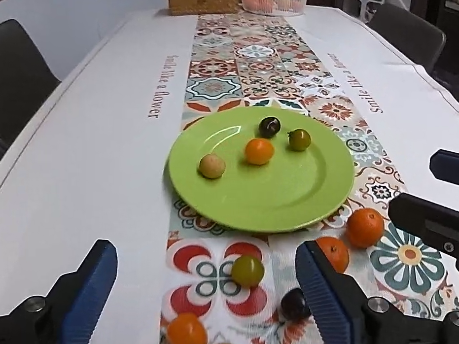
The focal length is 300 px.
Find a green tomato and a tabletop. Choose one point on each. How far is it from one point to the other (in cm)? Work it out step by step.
Green tomato: pixel (248, 270), depth: about 24.5 cm
Tabletop: pixel (91, 146), depth: about 43.1 cm
Offset in the image plane: about 23.8 cm
Depth offset = 43.1 - 24.5 = 18.6 cm
Straight-line distance = sqrt(offset in the image plane^2 + depth offset^2) = sqrt(23.8^2 + 18.6^2) = 30.2 cm
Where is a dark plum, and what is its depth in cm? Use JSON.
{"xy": [295, 305], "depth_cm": 21.7}
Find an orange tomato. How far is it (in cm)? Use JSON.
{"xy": [188, 334], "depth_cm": 20.1}
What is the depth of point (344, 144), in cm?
36.3
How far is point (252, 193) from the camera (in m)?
0.334
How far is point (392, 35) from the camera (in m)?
0.757
